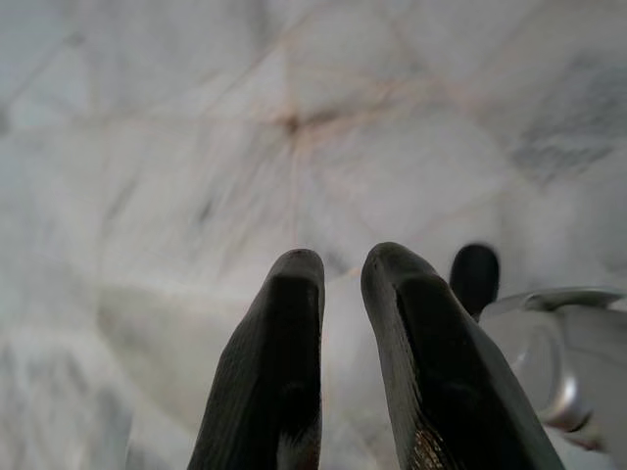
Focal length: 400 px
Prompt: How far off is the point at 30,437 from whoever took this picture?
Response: Roughly 86.7 centimeters.

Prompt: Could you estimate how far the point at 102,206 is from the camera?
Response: Roughly 83.8 centimeters.

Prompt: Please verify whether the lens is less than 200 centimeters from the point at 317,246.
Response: Yep.

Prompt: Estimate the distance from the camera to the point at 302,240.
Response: Roughly 69.3 centimeters.

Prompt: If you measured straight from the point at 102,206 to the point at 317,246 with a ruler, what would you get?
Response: Roughly 48.2 centimeters.

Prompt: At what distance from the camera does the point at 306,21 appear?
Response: Roughly 69.4 centimeters.

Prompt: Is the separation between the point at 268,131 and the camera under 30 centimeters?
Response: Nope.

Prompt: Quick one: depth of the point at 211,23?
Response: Roughly 78.7 centimeters.

